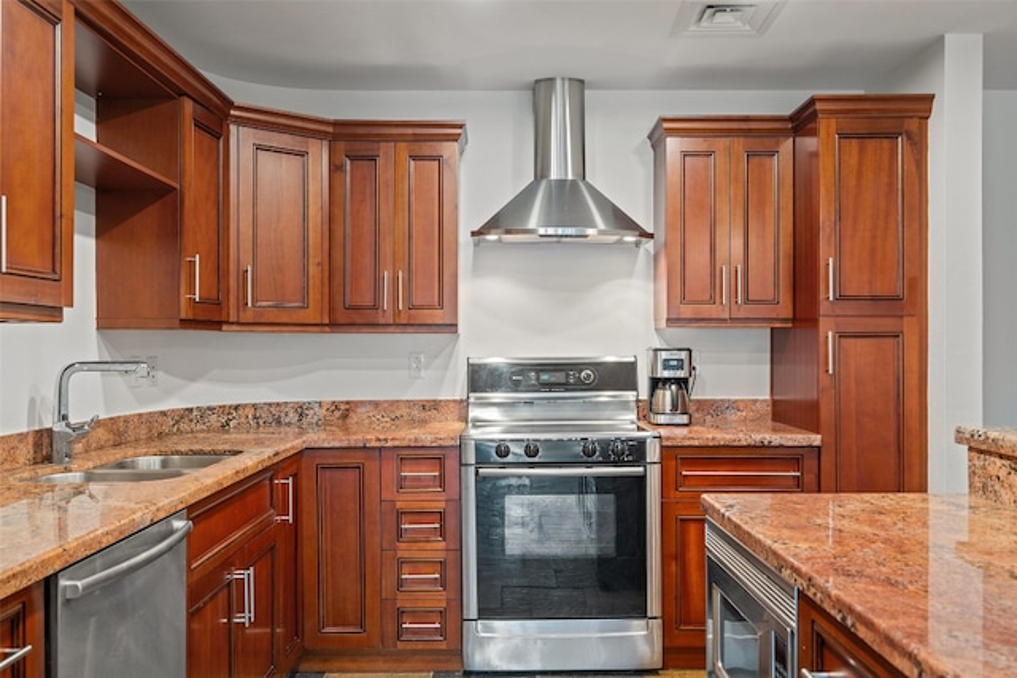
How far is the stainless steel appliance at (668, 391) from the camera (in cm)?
337.5
